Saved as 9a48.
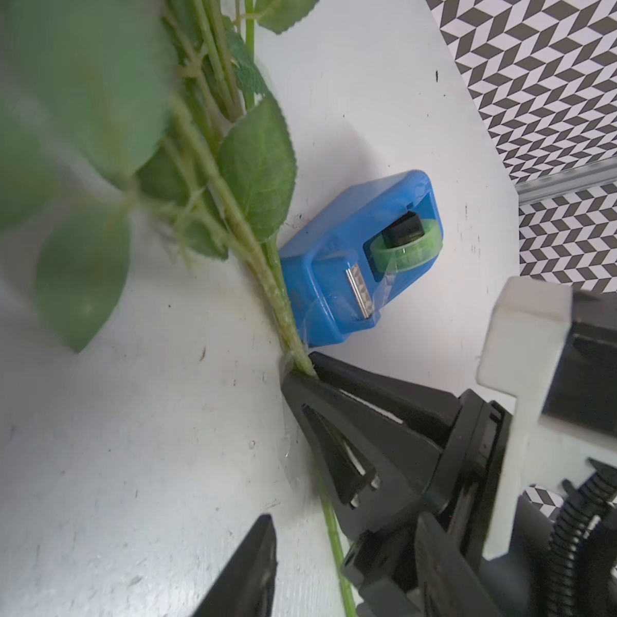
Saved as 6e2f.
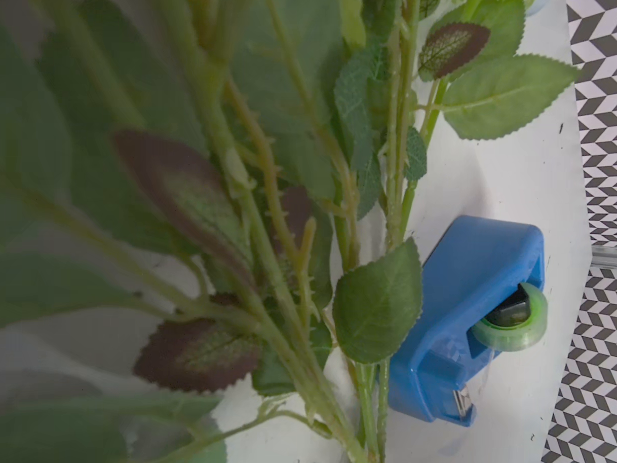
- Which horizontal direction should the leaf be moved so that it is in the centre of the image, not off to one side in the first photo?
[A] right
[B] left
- A
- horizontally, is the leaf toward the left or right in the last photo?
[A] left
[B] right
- B
